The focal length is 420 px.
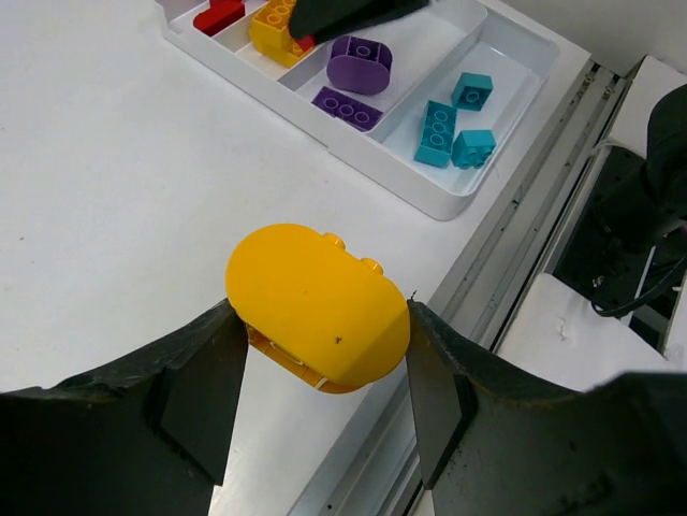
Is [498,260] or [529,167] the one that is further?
[529,167]

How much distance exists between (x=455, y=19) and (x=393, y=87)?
0.147 metres

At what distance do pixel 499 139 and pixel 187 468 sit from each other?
440 millimetres

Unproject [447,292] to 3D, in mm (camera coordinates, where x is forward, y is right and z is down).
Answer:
(361, 89, 27)

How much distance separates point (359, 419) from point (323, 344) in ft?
0.641

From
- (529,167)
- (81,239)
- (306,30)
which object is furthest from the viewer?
(529,167)

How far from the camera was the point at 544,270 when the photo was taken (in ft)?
1.229

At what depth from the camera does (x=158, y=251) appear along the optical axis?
33.1 cm

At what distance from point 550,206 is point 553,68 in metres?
0.203

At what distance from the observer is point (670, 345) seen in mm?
370

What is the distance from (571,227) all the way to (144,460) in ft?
1.389

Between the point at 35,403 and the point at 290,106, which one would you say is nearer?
the point at 35,403

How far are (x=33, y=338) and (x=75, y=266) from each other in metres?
0.058

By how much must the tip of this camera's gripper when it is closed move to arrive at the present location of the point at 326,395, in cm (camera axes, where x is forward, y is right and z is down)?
(15.4, -0.6, 7.9)

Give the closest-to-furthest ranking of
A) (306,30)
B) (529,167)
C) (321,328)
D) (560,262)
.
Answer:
(321,328) → (306,30) → (560,262) → (529,167)

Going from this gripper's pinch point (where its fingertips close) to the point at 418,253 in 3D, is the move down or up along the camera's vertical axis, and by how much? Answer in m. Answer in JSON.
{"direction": "up", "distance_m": 0.024}

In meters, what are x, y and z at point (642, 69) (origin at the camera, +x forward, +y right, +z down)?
(0.531, 0.381, -0.245)

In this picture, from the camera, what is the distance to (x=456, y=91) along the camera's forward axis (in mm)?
443

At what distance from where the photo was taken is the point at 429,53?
1.583ft

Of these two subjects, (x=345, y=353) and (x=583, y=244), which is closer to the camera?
(x=345, y=353)

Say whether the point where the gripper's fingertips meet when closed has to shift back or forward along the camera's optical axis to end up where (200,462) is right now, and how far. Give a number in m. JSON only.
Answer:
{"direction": "back", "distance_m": 0.052}

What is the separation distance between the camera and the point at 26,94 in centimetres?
37.5

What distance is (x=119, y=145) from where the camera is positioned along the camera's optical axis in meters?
0.367

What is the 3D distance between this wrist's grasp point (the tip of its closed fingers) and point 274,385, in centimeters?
17.3

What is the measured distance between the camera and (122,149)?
0.366 metres

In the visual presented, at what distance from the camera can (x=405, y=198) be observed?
38.5 centimetres

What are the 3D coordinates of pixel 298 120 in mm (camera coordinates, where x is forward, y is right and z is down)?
(397, -42, -133)
